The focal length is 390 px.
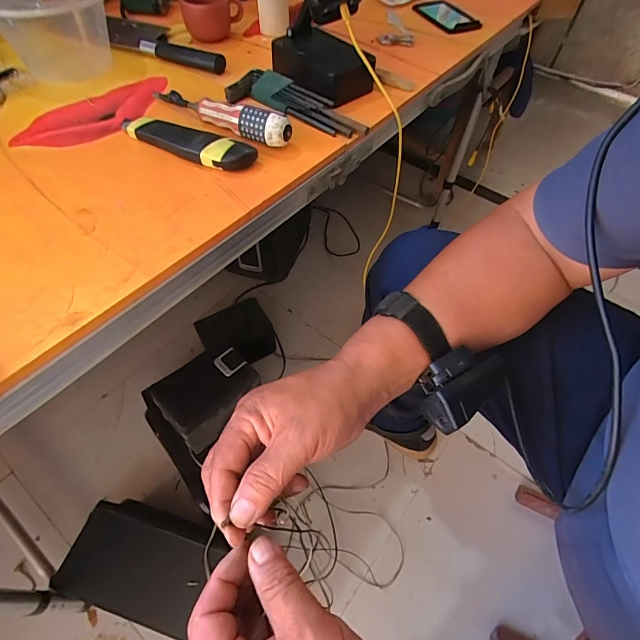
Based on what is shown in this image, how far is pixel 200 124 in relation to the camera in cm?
43.6

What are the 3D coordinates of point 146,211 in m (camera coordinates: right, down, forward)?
(-0.154, -0.097, 0.345)

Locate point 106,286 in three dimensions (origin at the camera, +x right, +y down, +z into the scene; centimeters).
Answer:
(-16.3, -2.6, 29.7)

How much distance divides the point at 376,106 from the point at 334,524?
2.109ft

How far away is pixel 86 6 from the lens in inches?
18.25

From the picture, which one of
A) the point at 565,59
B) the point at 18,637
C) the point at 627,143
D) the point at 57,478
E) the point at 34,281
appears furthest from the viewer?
the point at 565,59

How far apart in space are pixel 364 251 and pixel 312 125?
20.82 inches

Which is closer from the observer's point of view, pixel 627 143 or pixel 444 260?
pixel 627 143

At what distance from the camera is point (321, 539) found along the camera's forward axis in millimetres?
644

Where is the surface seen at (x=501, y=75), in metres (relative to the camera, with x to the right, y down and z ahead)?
(0.447, -0.600, 0.955)

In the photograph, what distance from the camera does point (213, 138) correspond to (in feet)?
1.28

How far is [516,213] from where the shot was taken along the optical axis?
0.31 m

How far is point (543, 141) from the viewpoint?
1.34 m

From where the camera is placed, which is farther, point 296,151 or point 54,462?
point 54,462

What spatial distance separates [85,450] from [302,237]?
0.67 meters

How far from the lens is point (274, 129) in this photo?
38.5cm

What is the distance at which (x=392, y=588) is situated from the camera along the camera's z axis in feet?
2.09

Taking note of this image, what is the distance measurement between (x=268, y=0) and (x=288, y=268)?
1.780ft

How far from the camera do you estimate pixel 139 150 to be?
403mm

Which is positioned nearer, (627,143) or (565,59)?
(627,143)

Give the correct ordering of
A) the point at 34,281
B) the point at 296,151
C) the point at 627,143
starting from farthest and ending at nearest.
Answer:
the point at 296,151 > the point at 34,281 > the point at 627,143

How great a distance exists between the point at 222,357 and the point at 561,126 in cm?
145.4

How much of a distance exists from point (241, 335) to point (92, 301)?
1.827ft
